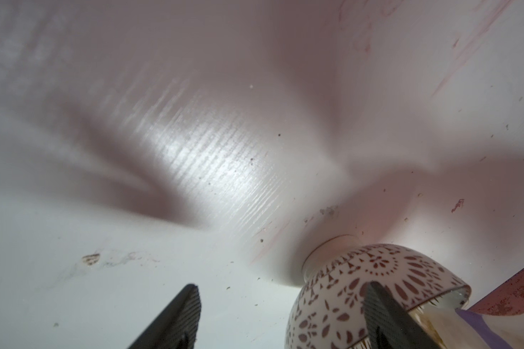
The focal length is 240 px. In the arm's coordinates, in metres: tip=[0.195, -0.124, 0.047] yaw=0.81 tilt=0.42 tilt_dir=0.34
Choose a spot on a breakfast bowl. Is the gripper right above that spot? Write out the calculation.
Breakfast bowl: pixel (343, 279)
Spot straight below the gripper: (255, 218)
Error right in the picture ~ 0.035 m
Error up in the picture ~ -0.022 m
Picture right, in the arm's axes = (cos(yaw), sin(yaw)) = (cos(0.81), sin(0.81)) = (0.689, 0.724)
Picture up, in the arm's axes = (-sin(yaw), cos(yaw)) = (-0.724, 0.689)
Move = error right * picture right + error up * picture up = 0.035 * (0.689, 0.724) + (-0.022) * (-0.724, 0.689) = (0.040, 0.010) m
Goal = tip + move = (0.195, -0.124) + (0.040, 0.010) = (0.235, -0.114) m
Distance to move = sqrt(0.040**2 + 0.010**2) = 0.041 m
Lined up (within 0.02 m)? 0.041 >= 0.02, so no
